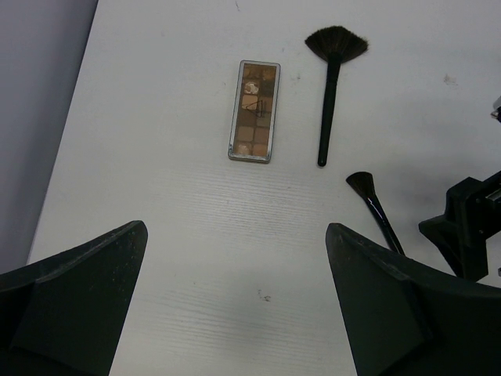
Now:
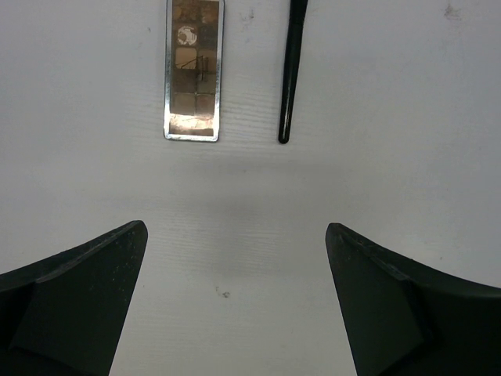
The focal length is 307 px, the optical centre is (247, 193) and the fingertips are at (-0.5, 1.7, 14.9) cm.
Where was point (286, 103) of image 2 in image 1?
[323, 137]
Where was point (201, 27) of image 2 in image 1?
[262, 82]
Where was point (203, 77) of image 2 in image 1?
[261, 115]
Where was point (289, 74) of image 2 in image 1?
[326, 116]
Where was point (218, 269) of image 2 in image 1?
[261, 273]
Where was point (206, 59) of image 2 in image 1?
[264, 102]
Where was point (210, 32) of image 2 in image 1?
[268, 85]
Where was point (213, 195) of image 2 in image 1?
[262, 205]
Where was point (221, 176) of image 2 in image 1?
[270, 190]
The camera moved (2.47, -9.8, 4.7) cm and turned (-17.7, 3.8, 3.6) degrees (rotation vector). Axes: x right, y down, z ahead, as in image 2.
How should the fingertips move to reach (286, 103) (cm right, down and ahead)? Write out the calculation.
Same point in image 1: (323, 137)
Lens distortion: small
Without the rotation = (323, 137) rotated by (17.7, -3.8, -3.6) degrees = (302, 26)
Parallax in y = 26 - 103 = -77 px
Pixels from centre = 26 - 193 = -167 px
Depth = (focal length * move down - pixels from centre * move ahead) / parallax = (307 * (-9.8) - (-167) * 4.7) / (-77) = (-3008.6 - (-784.9)) / (-77) = -2223.7 / (-77) = 28.9 cm
Right of the camera = (x - centre x) * depth / focal length = (286 - 247) * 28.9 / 307 = 3.7 cm
Down from the camera = (y - centre y) * depth / focal length = (103 - 193) * 28.9 / 307 = -8.5 cm
Offset = (right, down, depth) - fingertips = (3.7, -8.5, 28.9) - (-0.5, 1.7, 14.9) = (4.2, -10.2, 14.0) cm
Between the fingers? no
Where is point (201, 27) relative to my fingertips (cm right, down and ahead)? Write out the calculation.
Same point in image 1: (262, 82)
Lens distortion: small
Without the rotation = (262, 82) rotated by (17.7, -3.8, -3.6) degrees = (231, -43)
Parallax in y = -43 - 27 = -70 px
Pixels from centre = -43 - 193 = -236 px
Depth = (focal length * move down - pixels from centre * move ahead) / parallax = (307 * (-9.8) - (-236) * 4.7) / (-70) = (-3008.6 - (-1109.2)) / (-70) = -1899.4 / (-70) = 27.1 cm
Right of the camera: about -4.1 cm
Down from the camera: about -14.8 cm
Offset = (right, down, depth) - fingertips = (-4.1, -14.8, 27.1) - (-0.5, 1.7, 14.9) = (-3.6, -16.5, 12.2) cm
Between the fingers? no
